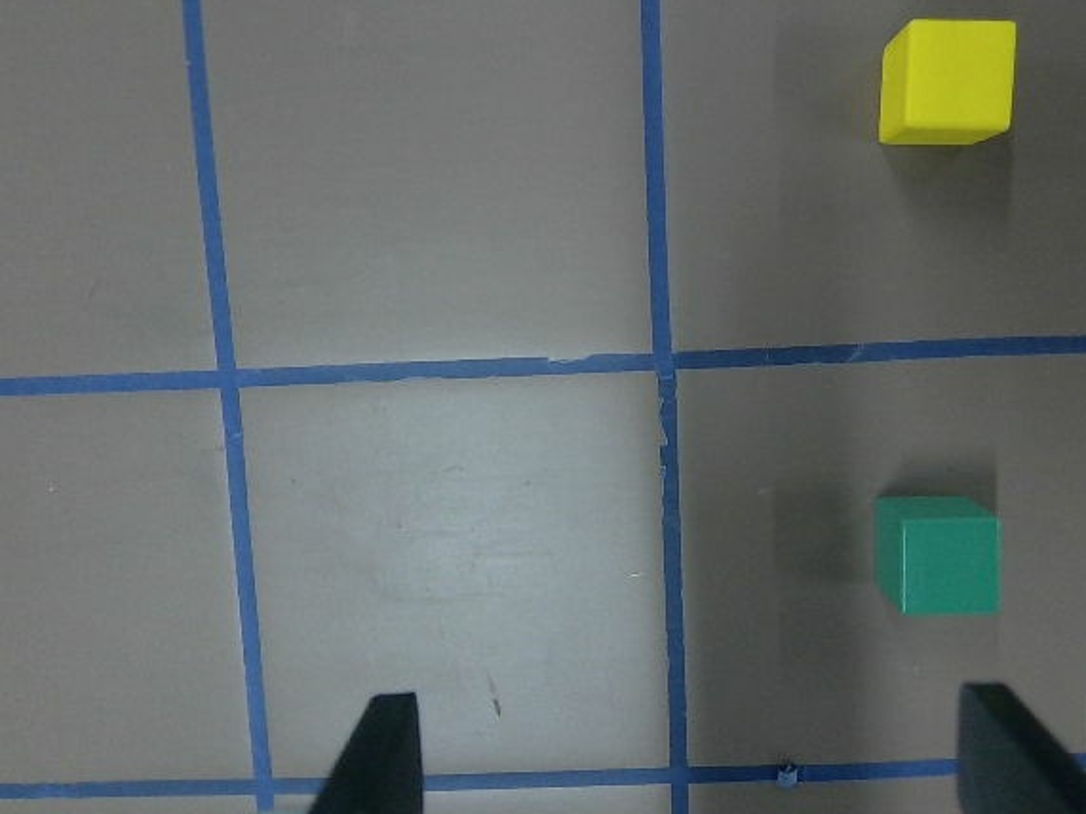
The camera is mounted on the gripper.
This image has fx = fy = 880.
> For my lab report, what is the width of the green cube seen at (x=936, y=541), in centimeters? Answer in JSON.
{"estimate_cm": 6.3}
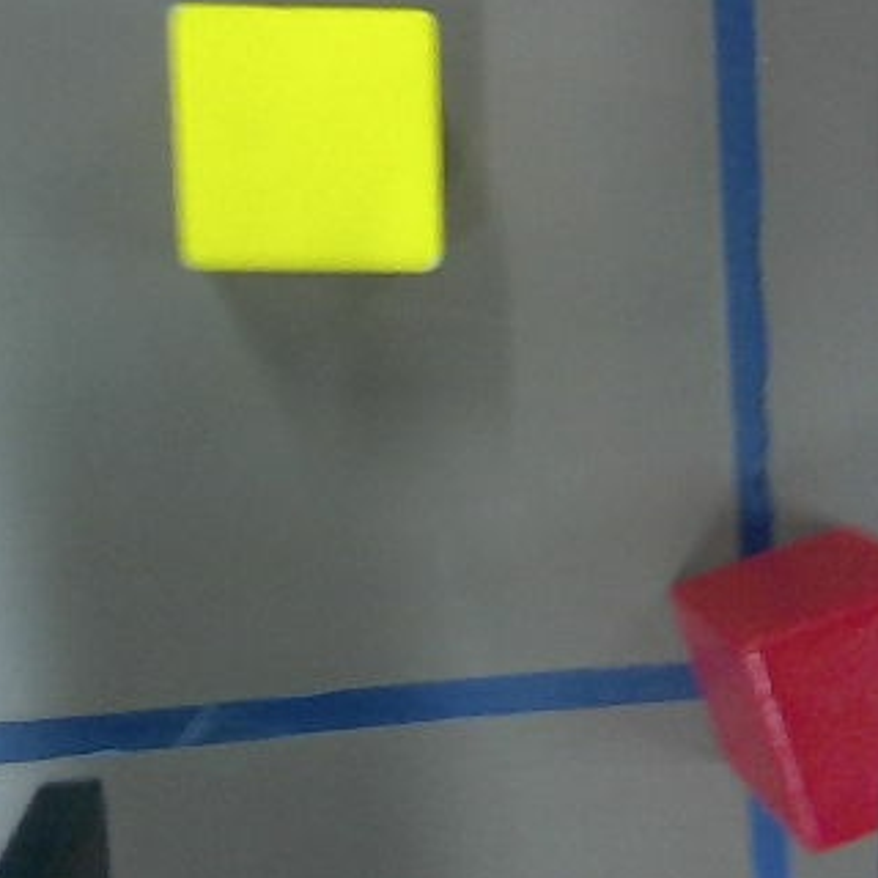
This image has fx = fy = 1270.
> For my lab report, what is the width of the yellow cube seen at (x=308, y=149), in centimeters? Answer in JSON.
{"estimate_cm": 5.2}
